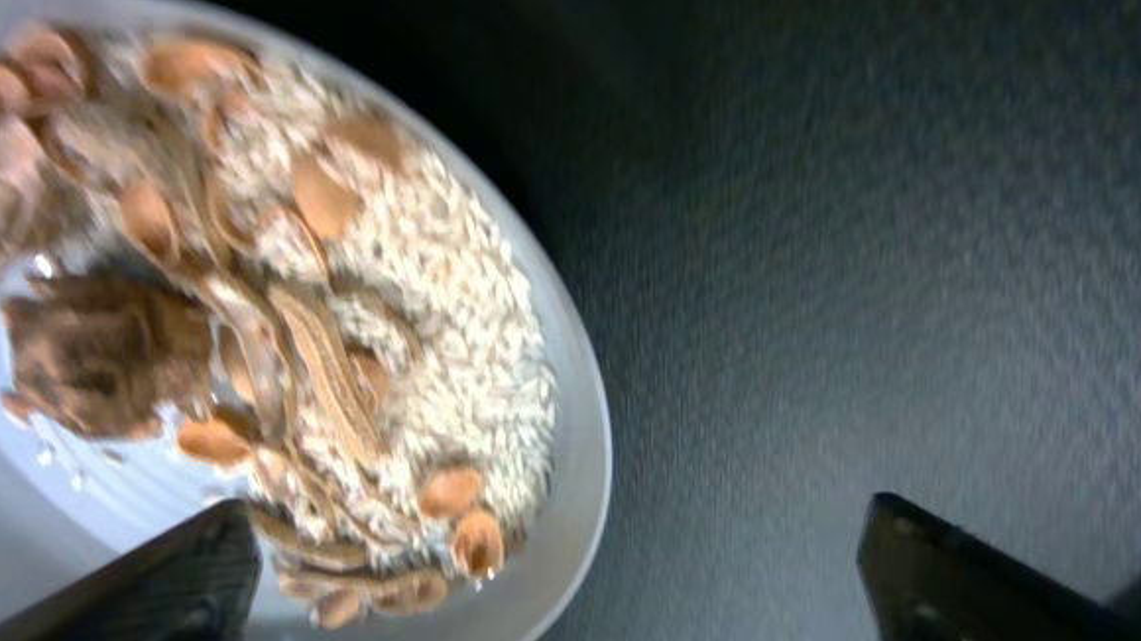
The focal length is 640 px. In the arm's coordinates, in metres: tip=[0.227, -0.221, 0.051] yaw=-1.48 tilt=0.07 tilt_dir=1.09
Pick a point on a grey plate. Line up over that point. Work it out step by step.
Grey plate: pixel (32, 520)
Spot straight below the gripper: (573, 362)
Error right in the picture ≈ -0.150 m
Error up in the picture ≈ -0.059 m
Picture right, in the arm's axes = (cos(yaw), sin(yaw)) = (cos(-1.48), sin(-1.48)) = (0.091, -0.996)
Picture up, in the arm's axes = (-sin(yaw), cos(yaw)) = (0.996, 0.091)
Move = error right × picture right + error up × picture up = -0.150 × (0.091, -0.996) + (-0.059) × (0.996, 0.091) = (-0.072, 0.144) m
Target = tip + move = (0.227, -0.221) + (-0.072, 0.144) = (0.155, -0.077) m
Distance to move = √((-0.072)² + 0.144²) = 0.161 m
Lined up before moving (within 0.02 m)? 0.161 ≥ 0.02, so no
